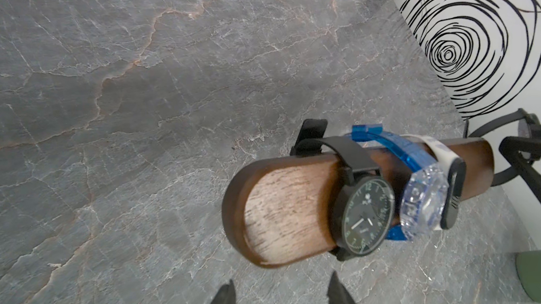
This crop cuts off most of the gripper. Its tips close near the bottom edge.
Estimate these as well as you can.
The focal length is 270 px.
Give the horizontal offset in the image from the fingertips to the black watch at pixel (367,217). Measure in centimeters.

4.5 cm right

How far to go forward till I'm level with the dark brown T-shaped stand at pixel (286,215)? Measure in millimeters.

About 33 mm

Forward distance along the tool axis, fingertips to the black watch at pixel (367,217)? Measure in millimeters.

About 46 mm

